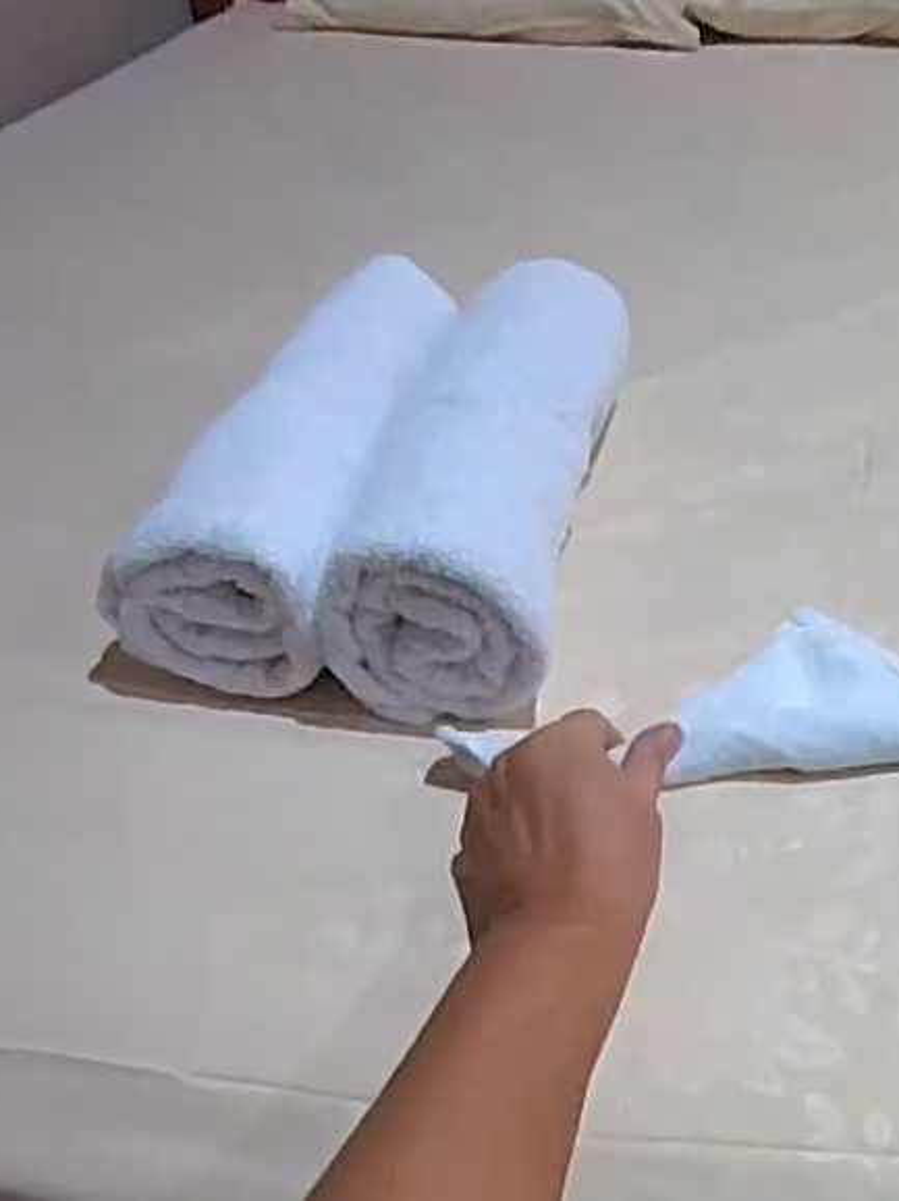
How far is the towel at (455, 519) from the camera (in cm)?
64.2
